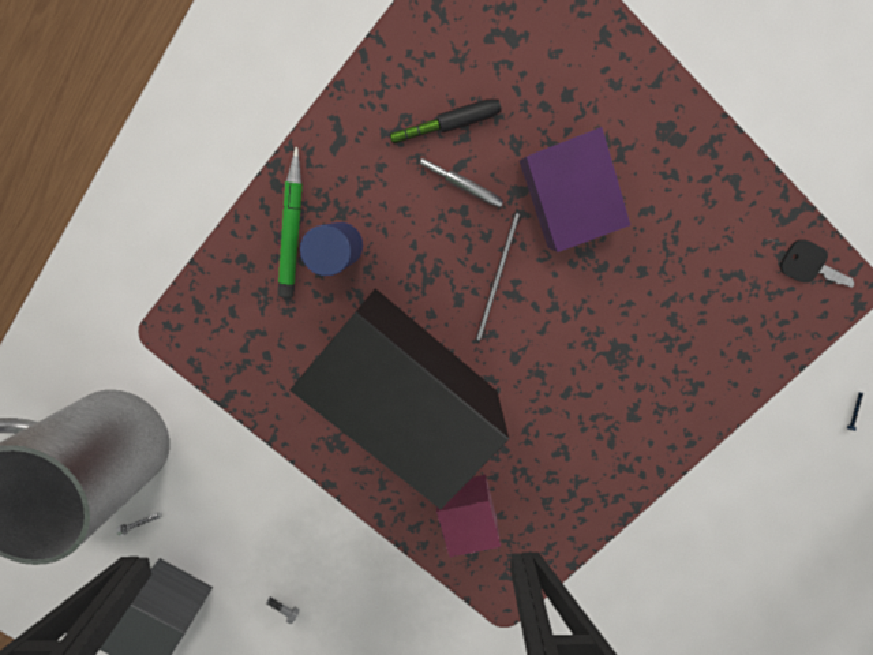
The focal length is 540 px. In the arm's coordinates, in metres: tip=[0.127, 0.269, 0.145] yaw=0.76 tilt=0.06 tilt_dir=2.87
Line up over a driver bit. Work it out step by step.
Driver bit: pixel (498, 276)
Going straight down, the gripper lands at: (411, 316)
Gap right in the image ≈ 0.055 m
Gap up in the image ≈ 0.026 m
Image right, in the arm's axes = (cos(yaw), sin(yaw)) = (cos(0.76), sin(0.76)) = (0.725, 0.689)
Image up, in the arm's axes = (-sin(yaw), cos(yaw)) = (-0.689, 0.725)
Move = gap right * image right + gap up * image up = 0.055 * (0.725, 0.689) + 0.026 * (-0.689, 0.725) = (0.022, 0.057) m
Goal = tip + move = (0.127, 0.269) + (0.022, 0.057) = (0.149, 0.326) m
Distance to move = sqrt(0.022^2 + 0.057^2) = 0.061 m
Lined up before the move (within 0.02 m)? 0.061 >= 0.02, so no
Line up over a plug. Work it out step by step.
Plug: pixel (465, 184)
Going straight down, the gripper lands at: (411, 316)
Gap right in the image ≈ 0.035 m
Gap up in the image ≈ 0.082 m
Image right, in the arm's axes = (cos(yaw), sin(yaw)) = (cos(0.76), sin(0.76)) = (0.725, 0.689)
Image up, in the arm's axes = (-sin(yaw), cos(yaw)) = (-0.689, 0.725)
Move = gap right * image right + gap up * image up = 0.035 * (0.725, 0.689) + 0.082 * (-0.689, 0.725) = (-0.031, 0.084) m
Goal = tip + move = (0.127, 0.269) + (-0.031, 0.084) = (0.096, 0.353) m
Distance to move = sqrt((-0.031)^2 + 0.084^2) = 0.090 m
Lined up before the move (within 0.02 m)? 0.090 >= 0.02, so no
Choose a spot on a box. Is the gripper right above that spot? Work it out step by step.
Box: pixel (405, 400)
Going straight down, the gripper lands at: (411, 316)
Gap right in the image ≈ 0.002 m
Gap up in the image ≈ -0.028 m
Image right, in the arm's axes = (cos(yaw), sin(yaw)) = (cos(0.76), sin(0.76)) = (0.725, 0.689)
Image up, in the arm's axes = (-sin(yaw), cos(yaw)) = (-0.689, 0.725)
Move = gap right * image right + gap up * image up = 0.002 * (0.725, 0.689) + (-0.028) * (-0.689, 0.725) = (0.021, -0.019) m
Goal = tip + move = (0.127, 0.269) + (0.021, -0.019) = (0.148, 0.250) m
Distance to move = sqrt(0.021^2 + (-0.019)^2) = 0.028 m
Lined up (within 0.02 m)? 0.028 >= 0.02, so no
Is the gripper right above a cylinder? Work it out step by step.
Cylinder: pixel (330, 247)
Going straight down, the gripper lands at: (411, 316)
Gap right in the image ≈ -0.039 m
Gap up in the image ≈ 0.049 m
Image right, in the arm's axes = (cos(yaw), sin(yaw)) = (cos(0.76), sin(0.76)) = (0.725, 0.689)
Image up, in the arm's axes = (-sin(yaw), cos(yaw)) = (-0.689, 0.725)
Move = gap right * image right + gap up * image up = -0.039 * (0.725, 0.689) + 0.049 * (-0.689, 0.725) = (-0.062, 0.009) m
Goal = tip + move = (0.127, 0.269) + (-0.062, 0.009) = (0.065, 0.278) m
Distance to move = sqrt((-0.062)^2 + 0.009^2) = 0.063 m
Lined up (within 0.02 m)? 0.063 >= 0.02, so no
